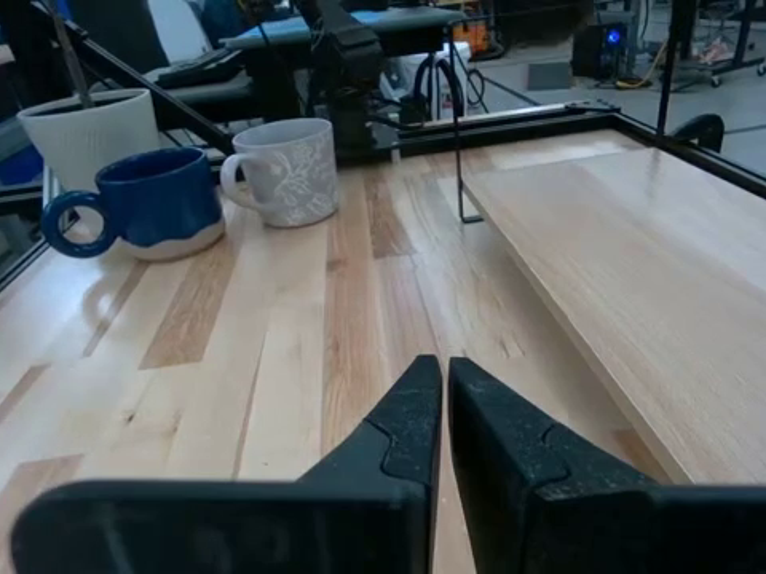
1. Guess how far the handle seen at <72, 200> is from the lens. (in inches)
19.9 in
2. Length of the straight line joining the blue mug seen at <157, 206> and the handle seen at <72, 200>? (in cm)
8.4 cm
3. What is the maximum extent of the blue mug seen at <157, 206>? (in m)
0.170 m
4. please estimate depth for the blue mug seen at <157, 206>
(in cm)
50.7 cm
